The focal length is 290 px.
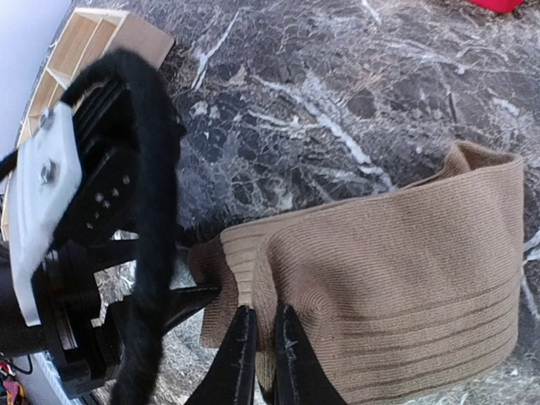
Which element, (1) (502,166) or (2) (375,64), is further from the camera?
(2) (375,64)

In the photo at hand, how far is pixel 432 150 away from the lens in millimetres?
125

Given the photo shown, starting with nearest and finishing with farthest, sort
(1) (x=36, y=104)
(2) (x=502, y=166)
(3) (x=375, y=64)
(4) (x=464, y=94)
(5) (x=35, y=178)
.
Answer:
(5) (x=35, y=178) < (2) (x=502, y=166) < (4) (x=464, y=94) < (3) (x=375, y=64) < (1) (x=36, y=104)

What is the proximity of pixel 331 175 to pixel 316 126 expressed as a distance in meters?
0.029

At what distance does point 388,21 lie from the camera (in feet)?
0.446

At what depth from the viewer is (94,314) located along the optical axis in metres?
0.099

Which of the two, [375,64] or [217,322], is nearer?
[375,64]

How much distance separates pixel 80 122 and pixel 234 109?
12.4cm

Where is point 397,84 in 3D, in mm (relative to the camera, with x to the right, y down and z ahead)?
(73, -63, 134)

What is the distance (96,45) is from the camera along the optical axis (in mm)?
223

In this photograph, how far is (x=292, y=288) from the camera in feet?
0.362

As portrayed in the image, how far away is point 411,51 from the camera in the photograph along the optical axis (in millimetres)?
130

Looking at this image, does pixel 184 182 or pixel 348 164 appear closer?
pixel 348 164

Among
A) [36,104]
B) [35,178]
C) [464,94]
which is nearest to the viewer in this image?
[35,178]

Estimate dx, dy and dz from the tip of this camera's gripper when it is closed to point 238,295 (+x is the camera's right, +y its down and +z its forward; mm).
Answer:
(-15, 23, 80)

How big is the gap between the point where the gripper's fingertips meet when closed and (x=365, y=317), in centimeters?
5.5

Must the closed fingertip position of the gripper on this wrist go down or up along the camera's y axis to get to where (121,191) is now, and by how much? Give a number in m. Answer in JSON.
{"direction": "up", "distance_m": 0.033}

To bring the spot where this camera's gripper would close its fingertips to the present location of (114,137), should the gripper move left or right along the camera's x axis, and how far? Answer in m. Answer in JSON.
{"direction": "left", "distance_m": 0.038}

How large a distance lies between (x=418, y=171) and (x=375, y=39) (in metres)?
0.081

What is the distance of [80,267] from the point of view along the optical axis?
3.92 inches

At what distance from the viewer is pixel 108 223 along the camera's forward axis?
0.078m

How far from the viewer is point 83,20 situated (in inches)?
9.75

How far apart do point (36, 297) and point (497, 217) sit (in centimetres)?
18.4

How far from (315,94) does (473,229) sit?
109mm

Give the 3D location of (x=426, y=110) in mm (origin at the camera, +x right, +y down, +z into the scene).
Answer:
(84, -47, 127)

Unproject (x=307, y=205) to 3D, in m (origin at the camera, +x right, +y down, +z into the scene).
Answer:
(0.025, 0.001, 0.154)

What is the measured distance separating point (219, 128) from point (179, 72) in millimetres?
70
